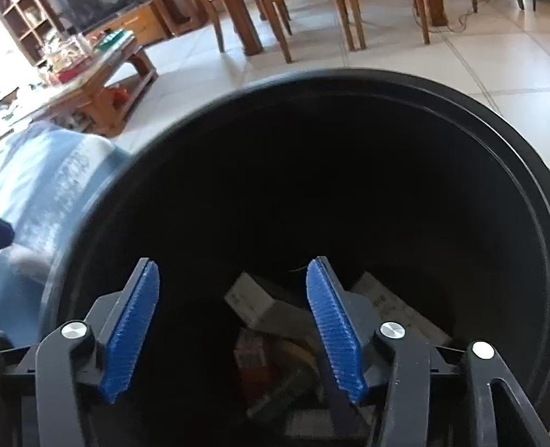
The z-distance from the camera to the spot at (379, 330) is 3 inches.
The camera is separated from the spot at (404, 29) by 65 inches.
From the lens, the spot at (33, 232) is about 10 inches away.
